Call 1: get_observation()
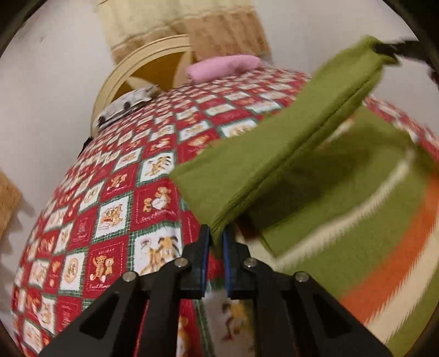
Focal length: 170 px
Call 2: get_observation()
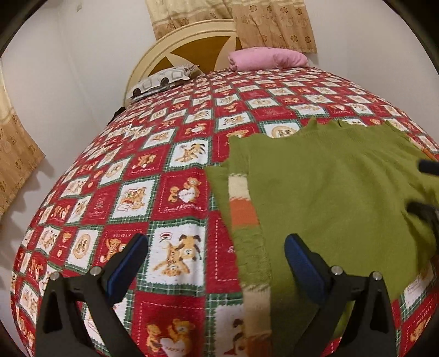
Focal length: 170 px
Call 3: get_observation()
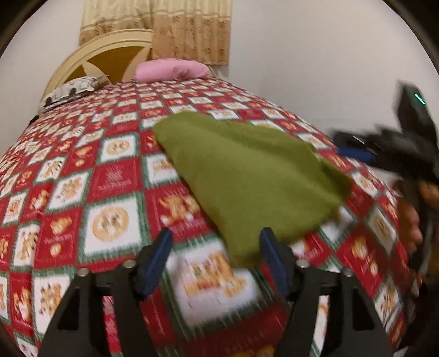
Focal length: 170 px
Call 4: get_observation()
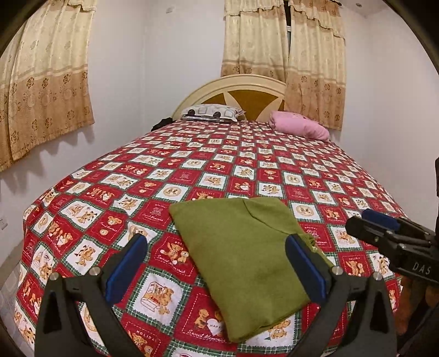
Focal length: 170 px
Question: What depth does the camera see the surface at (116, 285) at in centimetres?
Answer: roughly 6.1 cm

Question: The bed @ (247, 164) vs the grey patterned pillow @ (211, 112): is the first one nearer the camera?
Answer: yes

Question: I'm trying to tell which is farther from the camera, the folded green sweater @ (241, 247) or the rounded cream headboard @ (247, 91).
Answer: the rounded cream headboard

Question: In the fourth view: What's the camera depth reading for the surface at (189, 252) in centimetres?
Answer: roughly 28.3 cm

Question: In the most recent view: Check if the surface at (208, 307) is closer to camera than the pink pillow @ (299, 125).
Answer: yes

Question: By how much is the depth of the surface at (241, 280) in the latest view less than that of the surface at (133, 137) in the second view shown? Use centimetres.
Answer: 29.8 cm

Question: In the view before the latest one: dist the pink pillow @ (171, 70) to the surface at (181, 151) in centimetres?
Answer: roughly 107.9 cm

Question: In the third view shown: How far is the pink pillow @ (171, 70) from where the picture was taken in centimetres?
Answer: roughly 94.6 cm

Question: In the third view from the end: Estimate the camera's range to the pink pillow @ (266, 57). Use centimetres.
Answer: roughly 84.4 cm

